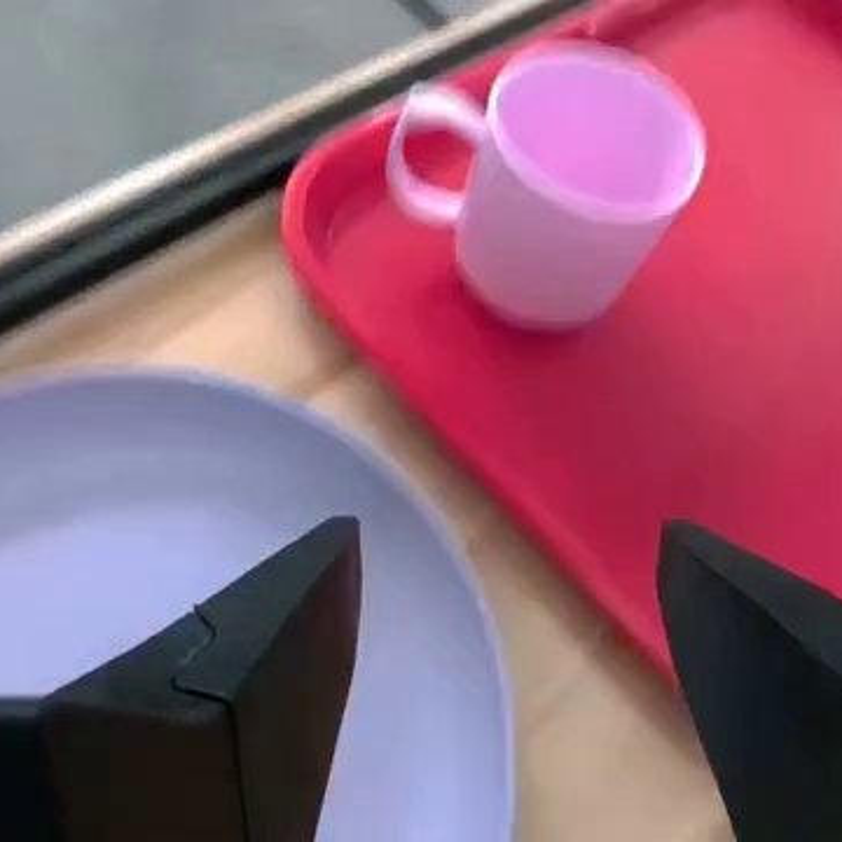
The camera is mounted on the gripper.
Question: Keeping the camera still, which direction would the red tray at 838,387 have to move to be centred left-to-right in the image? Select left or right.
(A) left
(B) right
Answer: (A) left

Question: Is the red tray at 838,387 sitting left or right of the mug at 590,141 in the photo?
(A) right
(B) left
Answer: (A) right

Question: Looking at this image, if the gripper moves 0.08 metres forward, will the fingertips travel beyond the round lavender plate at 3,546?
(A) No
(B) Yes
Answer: (A) No

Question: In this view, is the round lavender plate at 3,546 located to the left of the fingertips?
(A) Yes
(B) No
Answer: (A) Yes

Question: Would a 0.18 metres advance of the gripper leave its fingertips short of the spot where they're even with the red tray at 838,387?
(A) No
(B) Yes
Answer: (B) Yes

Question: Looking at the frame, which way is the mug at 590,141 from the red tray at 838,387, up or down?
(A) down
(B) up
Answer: (B) up

